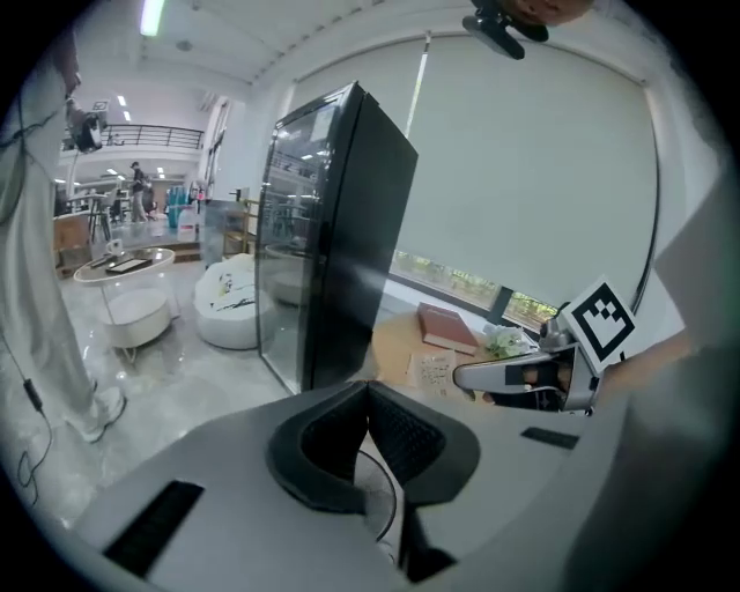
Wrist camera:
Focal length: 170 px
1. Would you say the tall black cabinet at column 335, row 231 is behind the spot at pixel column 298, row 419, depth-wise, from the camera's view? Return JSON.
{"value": true}
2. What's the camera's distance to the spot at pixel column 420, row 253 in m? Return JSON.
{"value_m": 1.016}
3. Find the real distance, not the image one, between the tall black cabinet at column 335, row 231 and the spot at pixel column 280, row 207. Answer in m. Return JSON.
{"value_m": 0.210}
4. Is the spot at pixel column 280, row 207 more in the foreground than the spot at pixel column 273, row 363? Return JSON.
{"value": true}
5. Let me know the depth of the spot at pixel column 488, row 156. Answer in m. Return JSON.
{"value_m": 0.695}
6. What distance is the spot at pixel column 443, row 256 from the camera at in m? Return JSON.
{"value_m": 0.953}
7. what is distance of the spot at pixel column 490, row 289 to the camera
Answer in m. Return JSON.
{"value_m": 0.983}
